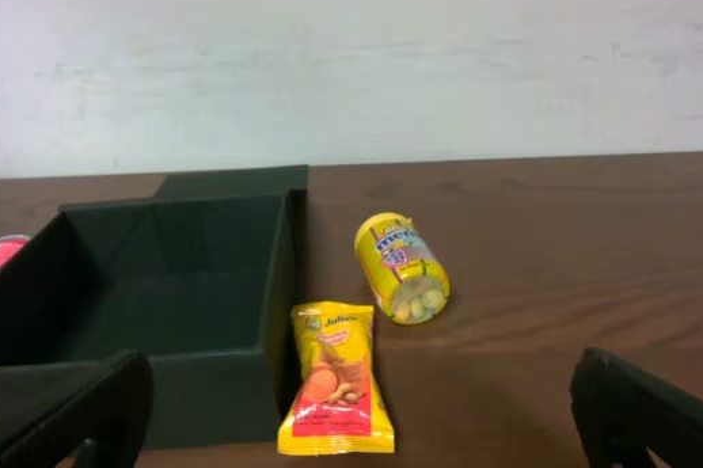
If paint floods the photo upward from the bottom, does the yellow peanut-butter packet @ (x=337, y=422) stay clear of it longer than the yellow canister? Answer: no
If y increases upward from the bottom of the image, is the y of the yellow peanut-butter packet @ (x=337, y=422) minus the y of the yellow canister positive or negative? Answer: negative
